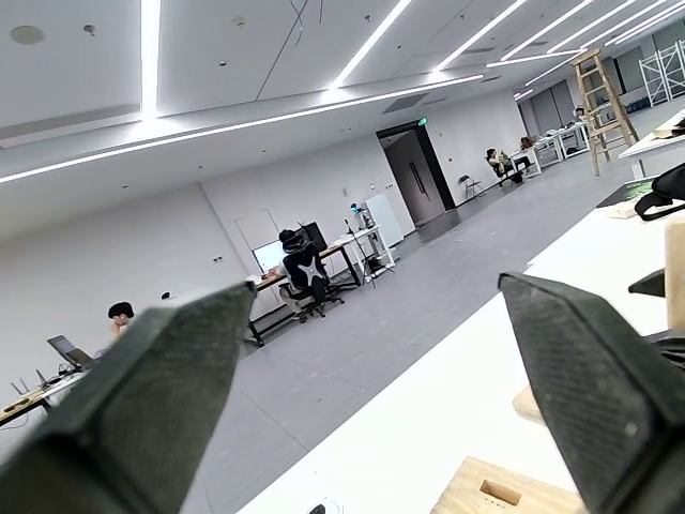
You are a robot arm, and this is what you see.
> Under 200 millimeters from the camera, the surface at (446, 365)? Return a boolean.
false
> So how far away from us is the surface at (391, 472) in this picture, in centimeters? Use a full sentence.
Along the camera's viewing axis, the surface at (391, 472) is 39.4 centimeters out.
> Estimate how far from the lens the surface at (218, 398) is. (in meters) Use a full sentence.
From the lens, the surface at (218, 398) is about 0.074 meters away.
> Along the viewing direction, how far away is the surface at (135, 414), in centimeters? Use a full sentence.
Looking through the camera, the surface at (135, 414) is about 5.3 centimeters away.
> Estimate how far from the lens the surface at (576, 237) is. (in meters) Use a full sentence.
Relative to the camera, the surface at (576, 237) sits at a depth of 0.882 meters.
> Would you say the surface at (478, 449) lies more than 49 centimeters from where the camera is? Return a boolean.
false
